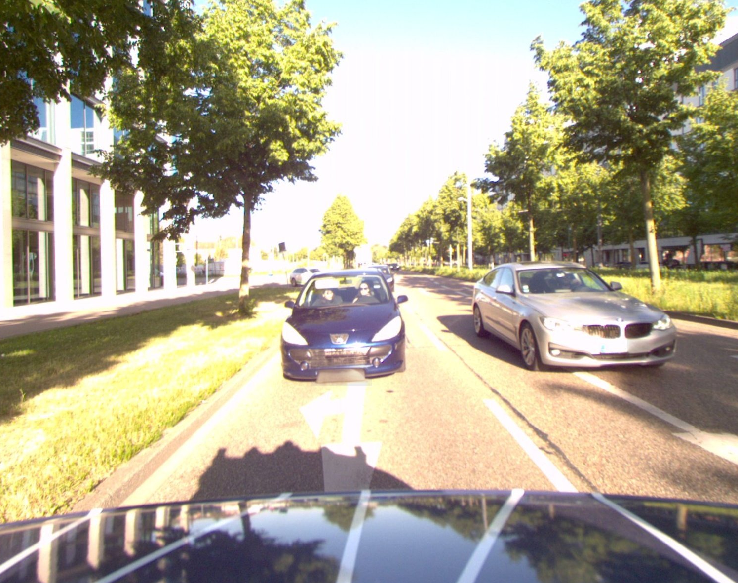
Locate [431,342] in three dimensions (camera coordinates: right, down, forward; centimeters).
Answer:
(129, 103, 937)

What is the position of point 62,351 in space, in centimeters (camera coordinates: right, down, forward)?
(-608, 118, 896)

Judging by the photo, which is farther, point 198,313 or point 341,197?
point 341,197

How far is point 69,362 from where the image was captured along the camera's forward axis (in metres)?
8.04

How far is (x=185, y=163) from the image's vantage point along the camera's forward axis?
10.7 metres

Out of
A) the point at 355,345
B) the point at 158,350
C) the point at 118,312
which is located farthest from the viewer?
the point at 118,312

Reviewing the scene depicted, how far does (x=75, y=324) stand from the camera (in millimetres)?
13940

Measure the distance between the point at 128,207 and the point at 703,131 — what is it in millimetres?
34828

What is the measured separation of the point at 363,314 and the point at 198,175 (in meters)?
8.11

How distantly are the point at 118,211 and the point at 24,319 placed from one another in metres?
16.0

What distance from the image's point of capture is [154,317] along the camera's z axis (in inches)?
576

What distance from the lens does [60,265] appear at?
69.9 feet

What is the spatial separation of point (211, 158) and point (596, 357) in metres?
11.0

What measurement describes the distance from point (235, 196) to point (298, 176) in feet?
9.21

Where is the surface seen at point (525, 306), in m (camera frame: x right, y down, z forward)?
(2.38, 0.21, 6.90)

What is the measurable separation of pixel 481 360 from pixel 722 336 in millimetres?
5427

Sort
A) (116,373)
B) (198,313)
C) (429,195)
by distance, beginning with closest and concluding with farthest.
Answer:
(116,373) → (198,313) → (429,195)

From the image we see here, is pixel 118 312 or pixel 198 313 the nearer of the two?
pixel 198 313

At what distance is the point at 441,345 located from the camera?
8955 mm

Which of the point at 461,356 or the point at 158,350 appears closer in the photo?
the point at 461,356

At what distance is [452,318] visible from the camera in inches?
507

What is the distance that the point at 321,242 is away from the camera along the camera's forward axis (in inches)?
2048

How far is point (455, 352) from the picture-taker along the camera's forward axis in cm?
828
